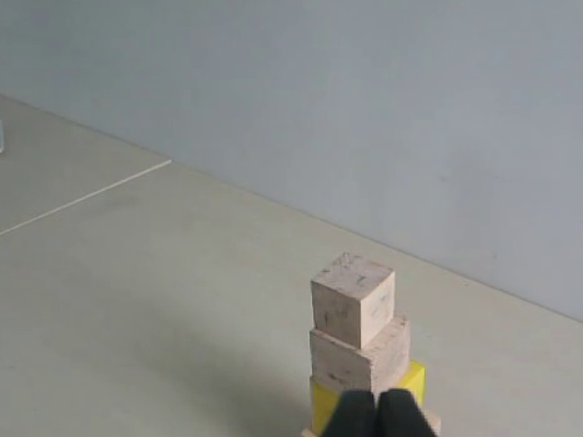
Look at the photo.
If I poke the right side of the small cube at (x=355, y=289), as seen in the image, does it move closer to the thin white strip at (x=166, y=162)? yes
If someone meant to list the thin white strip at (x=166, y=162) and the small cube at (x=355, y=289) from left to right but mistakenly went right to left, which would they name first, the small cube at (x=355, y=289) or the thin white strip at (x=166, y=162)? the small cube
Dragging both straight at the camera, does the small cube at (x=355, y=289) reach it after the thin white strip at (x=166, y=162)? no
